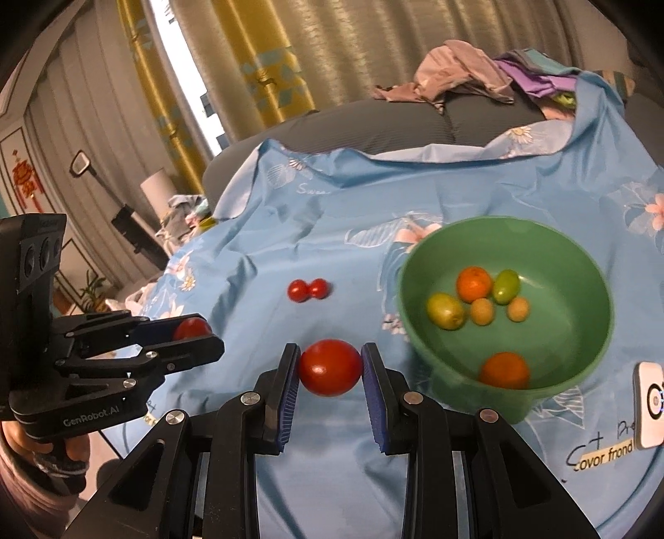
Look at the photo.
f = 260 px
Q: Is the camera closer to the spot at (210, 169) than to the spot at (538, 244)?
A: No
Q: Is the camera closer to the spot at (196, 283) than to the spot at (432, 263)?
A: No
Q: Is the camera closer to the spot at (138, 252) than to the spot at (379, 199)?
A: No
